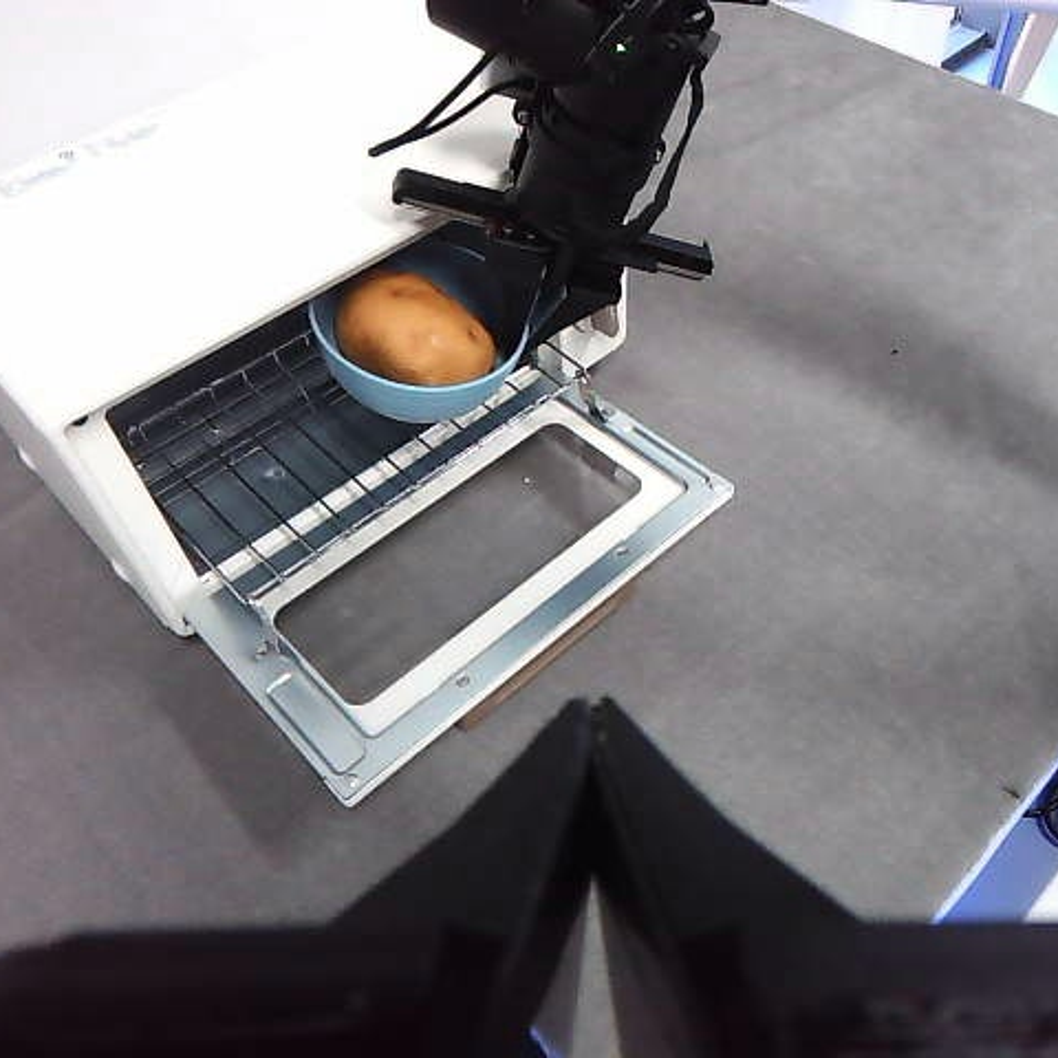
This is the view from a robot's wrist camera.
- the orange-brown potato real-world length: 88 mm
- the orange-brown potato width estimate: 62 mm
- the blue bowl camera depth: 592 mm
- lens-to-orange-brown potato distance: 552 mm
